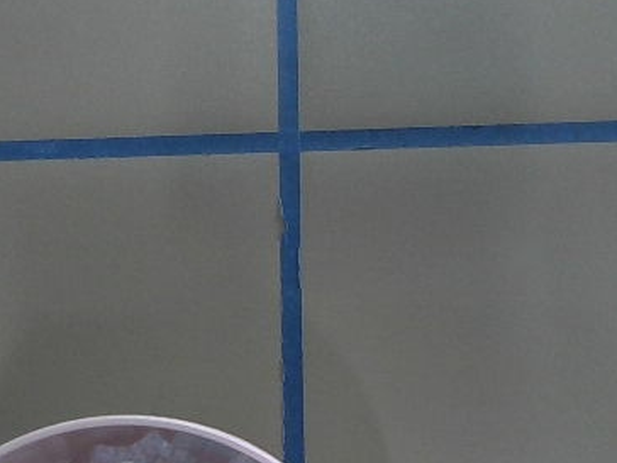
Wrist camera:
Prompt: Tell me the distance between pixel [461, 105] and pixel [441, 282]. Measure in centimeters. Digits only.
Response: 8.6

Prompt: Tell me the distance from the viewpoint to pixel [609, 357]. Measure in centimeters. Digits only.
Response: 37.2

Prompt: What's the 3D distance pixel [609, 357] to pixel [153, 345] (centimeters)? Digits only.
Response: 21.6

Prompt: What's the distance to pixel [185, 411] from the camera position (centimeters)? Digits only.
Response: 37.6

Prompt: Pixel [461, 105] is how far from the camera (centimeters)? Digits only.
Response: 38.3

